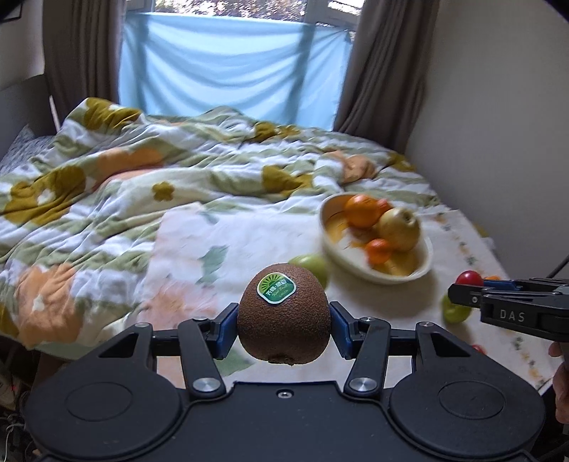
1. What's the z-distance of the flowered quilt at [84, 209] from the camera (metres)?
0.620
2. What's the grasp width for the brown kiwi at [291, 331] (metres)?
0.045
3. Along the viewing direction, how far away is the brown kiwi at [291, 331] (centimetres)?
11.6
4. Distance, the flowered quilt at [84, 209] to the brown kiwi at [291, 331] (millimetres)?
800
